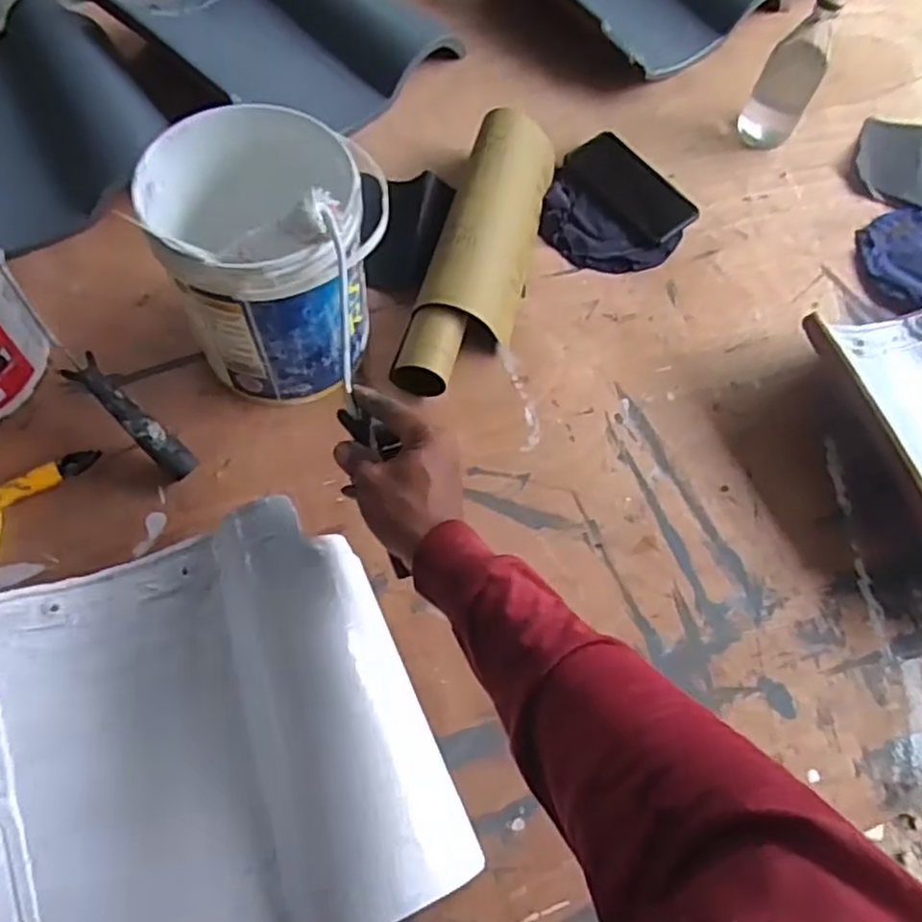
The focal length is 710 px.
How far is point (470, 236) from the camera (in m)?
0.722
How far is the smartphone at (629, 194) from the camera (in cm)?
82.8
